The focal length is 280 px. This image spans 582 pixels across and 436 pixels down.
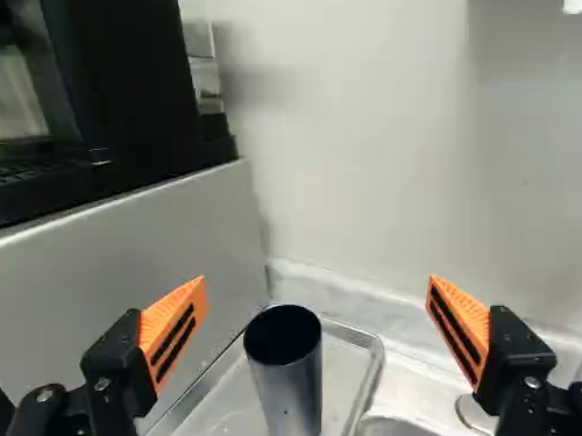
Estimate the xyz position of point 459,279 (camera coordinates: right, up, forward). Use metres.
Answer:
(0.264, -0.097, 0.415)

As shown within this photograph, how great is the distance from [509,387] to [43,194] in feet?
1.145

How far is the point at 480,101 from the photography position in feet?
1.057

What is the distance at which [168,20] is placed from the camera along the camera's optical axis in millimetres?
325

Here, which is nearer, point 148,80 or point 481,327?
point 481,327

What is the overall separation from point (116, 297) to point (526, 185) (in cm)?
49.4

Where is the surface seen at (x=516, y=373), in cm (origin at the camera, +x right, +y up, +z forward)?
(8.7, -6.1, 9.9)

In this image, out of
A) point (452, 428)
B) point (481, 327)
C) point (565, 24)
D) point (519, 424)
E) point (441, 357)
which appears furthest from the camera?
point (441, 357)

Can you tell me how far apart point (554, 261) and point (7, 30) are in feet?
2.320

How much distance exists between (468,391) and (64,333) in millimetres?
510

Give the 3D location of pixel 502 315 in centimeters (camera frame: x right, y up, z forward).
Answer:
(9.5, -4.4, 11.6)

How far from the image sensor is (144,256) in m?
0.325

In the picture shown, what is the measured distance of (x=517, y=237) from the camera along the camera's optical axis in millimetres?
353

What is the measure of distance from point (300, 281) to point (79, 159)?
1.291 feet

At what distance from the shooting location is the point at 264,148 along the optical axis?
0.515 metres

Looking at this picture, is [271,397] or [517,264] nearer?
[271,397]

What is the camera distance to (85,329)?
0.930 feet

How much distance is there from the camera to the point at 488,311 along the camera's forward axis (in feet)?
0.420

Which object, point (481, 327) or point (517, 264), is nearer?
point (481, 327)

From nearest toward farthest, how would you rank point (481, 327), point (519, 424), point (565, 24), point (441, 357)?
point (519, 424) → point (481, 327) → point (565, 24) → point (441, 357)

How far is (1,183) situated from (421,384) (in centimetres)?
54.8

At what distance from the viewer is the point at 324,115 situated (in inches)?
17.08

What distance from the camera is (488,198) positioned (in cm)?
35.4
